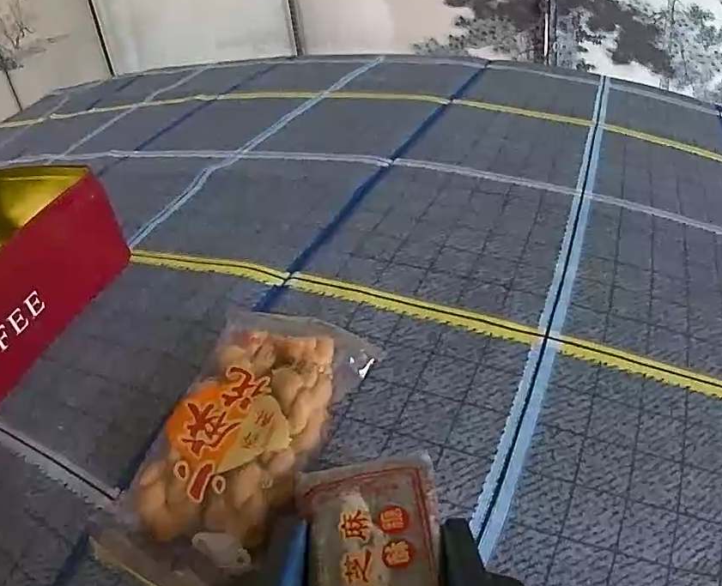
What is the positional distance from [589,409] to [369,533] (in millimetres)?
86

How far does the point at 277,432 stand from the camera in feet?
0.434

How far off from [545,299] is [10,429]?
21.2 cm

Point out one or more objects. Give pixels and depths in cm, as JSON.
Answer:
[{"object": "table", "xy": [639, 330], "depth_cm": 17.2}, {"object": "sesame cake packet", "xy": [373, 562], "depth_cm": 9.5}, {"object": "peanut bag", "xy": [244, 442], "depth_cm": 12.9}]

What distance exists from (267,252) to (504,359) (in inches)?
4.50

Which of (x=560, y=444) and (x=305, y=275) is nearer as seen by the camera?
(x=560, y=444)

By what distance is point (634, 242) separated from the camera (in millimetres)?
214

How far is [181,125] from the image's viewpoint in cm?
39.3

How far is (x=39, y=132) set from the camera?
0.500m

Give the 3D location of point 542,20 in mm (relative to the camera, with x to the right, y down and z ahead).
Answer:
(295, -474, 771)

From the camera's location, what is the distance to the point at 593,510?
0.123 metres

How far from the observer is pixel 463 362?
16.9 cm

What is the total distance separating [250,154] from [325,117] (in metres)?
0.068

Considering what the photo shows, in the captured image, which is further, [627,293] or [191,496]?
[627,293]

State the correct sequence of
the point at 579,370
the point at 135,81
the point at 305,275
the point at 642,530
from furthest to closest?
the point at 135,81 > the point at 305,275 > the point at 579,370 > the point at 642,530

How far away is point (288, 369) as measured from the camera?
0.150 m

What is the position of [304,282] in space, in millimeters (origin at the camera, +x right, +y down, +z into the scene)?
(-23, -4, 210)

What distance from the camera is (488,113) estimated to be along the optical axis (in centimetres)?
33.8
